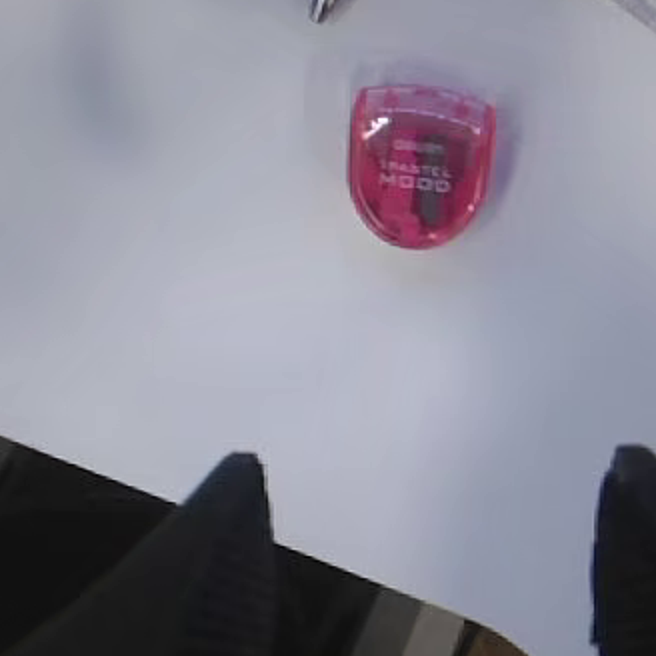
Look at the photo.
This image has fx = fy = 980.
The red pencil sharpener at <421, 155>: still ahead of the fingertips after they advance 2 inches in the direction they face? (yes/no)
Yes.
